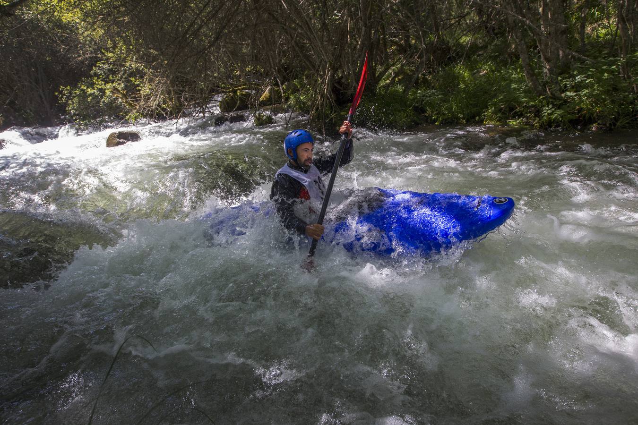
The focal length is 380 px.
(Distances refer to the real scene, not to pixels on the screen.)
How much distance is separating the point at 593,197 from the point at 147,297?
161 inches

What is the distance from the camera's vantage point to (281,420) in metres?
1.83

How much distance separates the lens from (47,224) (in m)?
4.12

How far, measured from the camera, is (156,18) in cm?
433

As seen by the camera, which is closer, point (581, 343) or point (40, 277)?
point (581, 343)

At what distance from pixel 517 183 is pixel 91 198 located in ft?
17.2

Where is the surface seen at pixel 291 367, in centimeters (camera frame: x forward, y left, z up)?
(212, 16, -87)

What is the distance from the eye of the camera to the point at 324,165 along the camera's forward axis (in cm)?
360

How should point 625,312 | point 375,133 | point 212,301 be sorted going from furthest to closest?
point 375,133 > point 212,301 > point 625,312

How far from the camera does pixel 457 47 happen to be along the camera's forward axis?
7961mm

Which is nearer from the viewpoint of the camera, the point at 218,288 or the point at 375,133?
the point at 218,288

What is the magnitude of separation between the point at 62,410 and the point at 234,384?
2.85ft

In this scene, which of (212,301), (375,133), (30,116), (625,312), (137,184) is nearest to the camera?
(625,312)

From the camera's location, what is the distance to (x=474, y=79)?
23.4ft

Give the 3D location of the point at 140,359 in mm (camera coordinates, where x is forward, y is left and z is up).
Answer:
(2248, 1063, -875)

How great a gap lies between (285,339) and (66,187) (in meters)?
4.66

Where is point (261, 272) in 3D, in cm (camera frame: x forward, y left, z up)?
(301, 46, -48)

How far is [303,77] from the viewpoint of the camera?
280 inches

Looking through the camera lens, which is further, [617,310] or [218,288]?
[218,288]

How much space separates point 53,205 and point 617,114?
766cm

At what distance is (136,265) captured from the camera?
3246 millimetres

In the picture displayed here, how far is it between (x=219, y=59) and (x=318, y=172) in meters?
3.00

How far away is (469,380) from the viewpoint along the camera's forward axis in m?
1.94
